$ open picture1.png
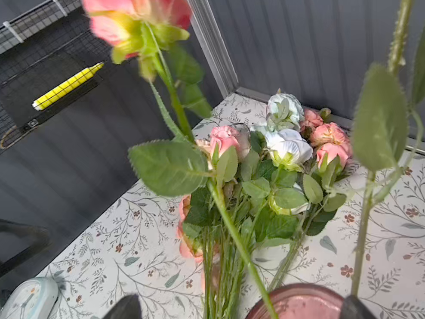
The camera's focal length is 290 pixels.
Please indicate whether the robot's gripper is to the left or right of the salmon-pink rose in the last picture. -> left
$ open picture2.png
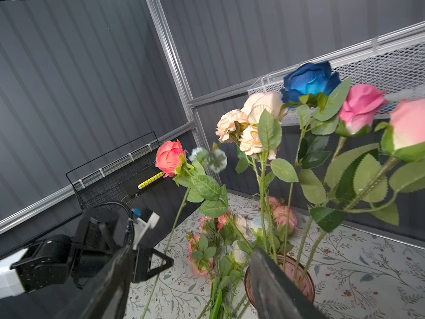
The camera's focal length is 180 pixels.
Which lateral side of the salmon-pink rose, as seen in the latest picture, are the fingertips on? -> left
